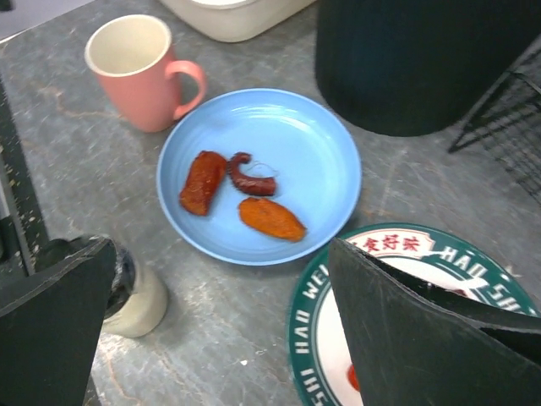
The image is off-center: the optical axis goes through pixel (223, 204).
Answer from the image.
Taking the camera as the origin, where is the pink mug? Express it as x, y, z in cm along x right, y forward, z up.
(-10.1, 39.0, 16.1)
